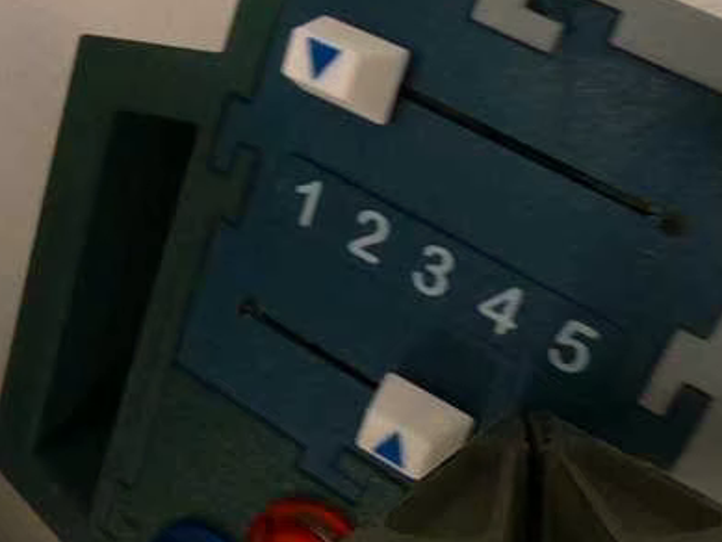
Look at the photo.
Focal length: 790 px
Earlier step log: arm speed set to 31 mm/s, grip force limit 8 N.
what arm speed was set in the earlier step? 31 mm/s
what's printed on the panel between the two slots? numbers 1 to 5
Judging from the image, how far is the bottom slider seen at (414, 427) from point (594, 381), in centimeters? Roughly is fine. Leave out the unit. 3
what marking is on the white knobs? a blue triangle
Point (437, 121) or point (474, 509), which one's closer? point (474, 509)
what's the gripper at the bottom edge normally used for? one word grasping
